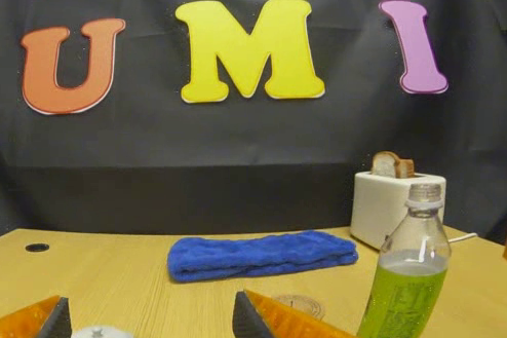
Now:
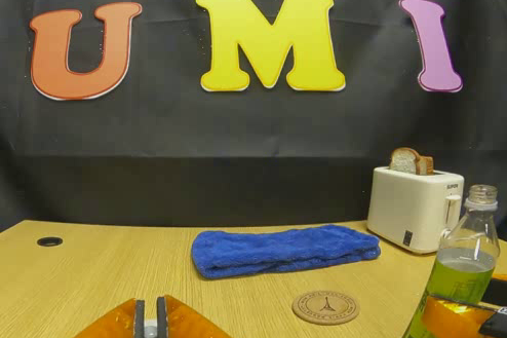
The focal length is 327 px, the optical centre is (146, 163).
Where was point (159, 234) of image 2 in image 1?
[141, 241]
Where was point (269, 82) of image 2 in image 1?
[248, 92]
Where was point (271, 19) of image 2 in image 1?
[249, 29]
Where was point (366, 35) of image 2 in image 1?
[347, 40]
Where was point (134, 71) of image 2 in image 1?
[118, 85]
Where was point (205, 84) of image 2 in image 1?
[185, 96]
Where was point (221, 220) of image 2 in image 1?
[203, 228]
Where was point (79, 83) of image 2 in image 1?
[67, 98]
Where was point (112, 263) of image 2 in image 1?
[91, 267]
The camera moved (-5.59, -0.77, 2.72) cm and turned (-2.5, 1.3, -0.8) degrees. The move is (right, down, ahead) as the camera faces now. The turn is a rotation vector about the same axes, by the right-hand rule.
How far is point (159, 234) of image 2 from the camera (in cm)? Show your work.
Match in image 1: (141, 241)
Lens distortion: too large to triangulate
Estimated depth ≈ 68.3 cm
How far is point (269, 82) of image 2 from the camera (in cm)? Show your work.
Match in image 1: (248, 92)
Lens distortion: too large to triangulate
Estimated depth ≈ 67.2 cm
